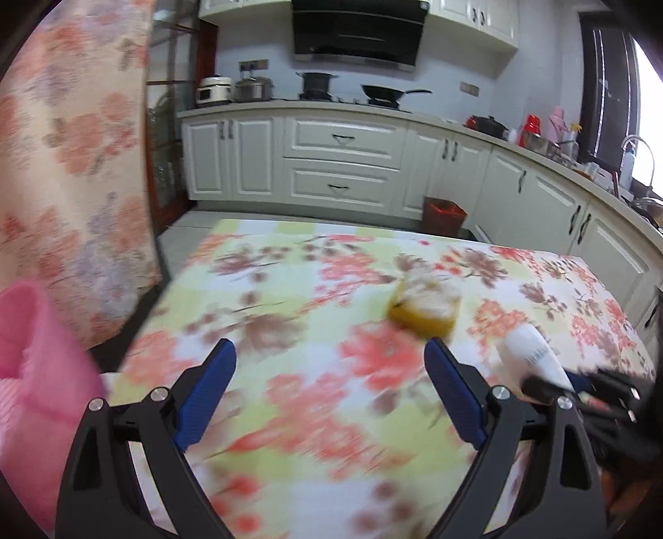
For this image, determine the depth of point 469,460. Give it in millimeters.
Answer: 124
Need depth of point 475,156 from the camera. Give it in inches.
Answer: 51.5
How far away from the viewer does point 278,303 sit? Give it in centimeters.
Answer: 24.0
